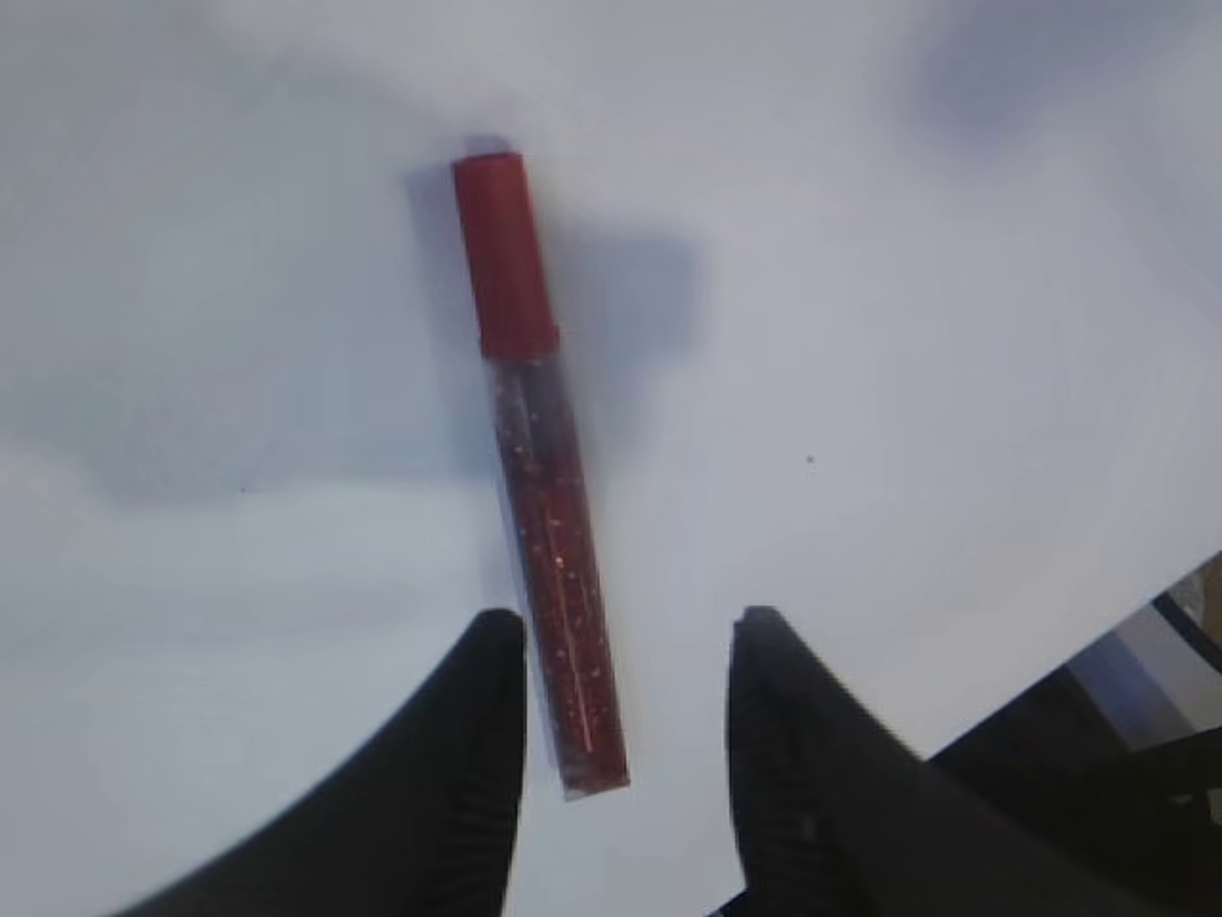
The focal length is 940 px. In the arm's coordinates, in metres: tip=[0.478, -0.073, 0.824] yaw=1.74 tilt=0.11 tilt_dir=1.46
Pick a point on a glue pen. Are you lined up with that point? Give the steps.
Glue pen: pixel (541, 490)
Spot straight below the gripper: (595, 484)
Error right in the picture ≈ -0.010 m
Error up in the picture ≈ 0.001 m
Picture right, in the arm's axes = (cos(yaw), sin(yaw)) = (cos(1.74), sin(1.74)) = (-0.168, 0.986)
Picture up, in the arm's axes = (-sin(yaw), cos(yaw)) = (-0.986, -0.168)
Move = error right × picture right + error up × picture up = -0.010 × (-0.168, 0.986) + 0.001 × (-0.986, -0.168) = (0.001, -0.010) m
New position = tip + move = (0.478, -0.073) + (0.001, -0.010) = (0.479, -0.083) m
Distance to move = √(0.001² + (-0.010)²) = 0.010 m
Lined up (within 0.02 m)? 0.010 < 0.02, so yes
